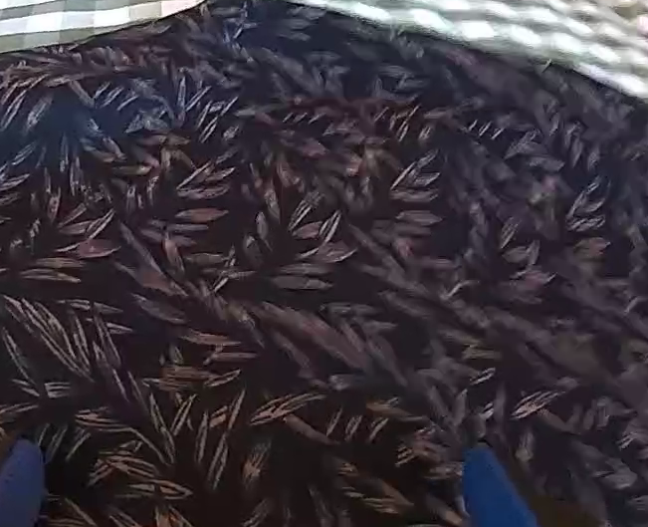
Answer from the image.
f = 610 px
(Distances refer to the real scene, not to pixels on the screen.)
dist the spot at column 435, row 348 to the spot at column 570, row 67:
21.1 centimeters.
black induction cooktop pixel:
Can't see any black induction cooktop.
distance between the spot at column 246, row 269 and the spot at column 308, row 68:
9.9 centimeters.
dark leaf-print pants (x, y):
column 216, row 297
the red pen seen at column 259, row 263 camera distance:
Red pen not found.
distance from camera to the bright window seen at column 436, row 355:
Not visible.
